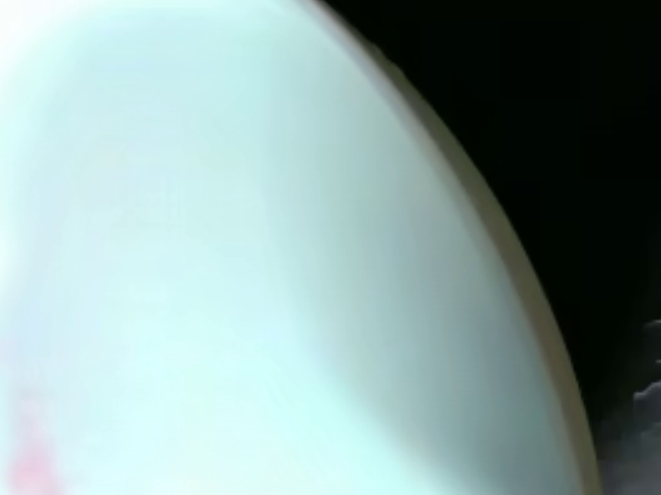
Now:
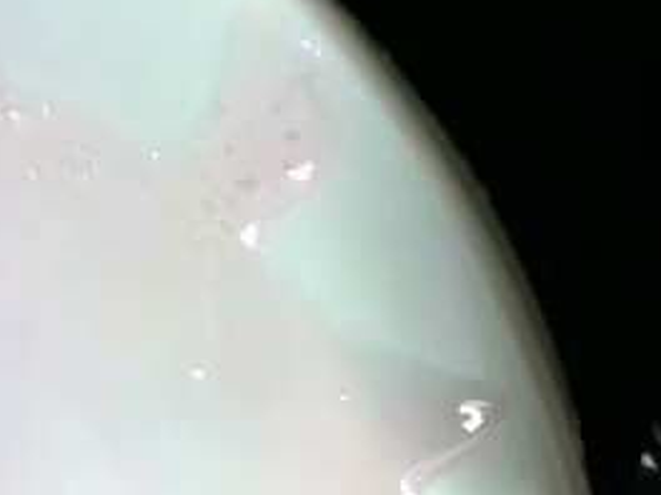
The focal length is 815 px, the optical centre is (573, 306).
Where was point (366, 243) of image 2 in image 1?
[84, 280]
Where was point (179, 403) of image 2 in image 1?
[22, 426]
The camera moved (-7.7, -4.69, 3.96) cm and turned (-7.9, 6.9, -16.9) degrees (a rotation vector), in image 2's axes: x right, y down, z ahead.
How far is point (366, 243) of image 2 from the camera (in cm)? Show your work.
In image 1: (84, 280)
Lens distortion: small
With the camera's turn undone = (84, 280) rotated by (7.9, -6.9, 16.9) degrees = (-25, -13)
Shift in x = -25 − 366 = -391 px
Pixels from centre = -25 − 573 = -598 px
Depth = (focal length × move right − pixels from centre × move ahead) / shift = (815 × (-7.7) − (-598) × 3.96) / (-391) = (-6275.5 − (-2368.08)) / (-391) = -3907.42 / (-391) = 10.0 cm
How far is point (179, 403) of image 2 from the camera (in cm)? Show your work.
In image 1: (22, 426)
Lens distortion: too large to triangulate
Depth ≈ 11.0 cm
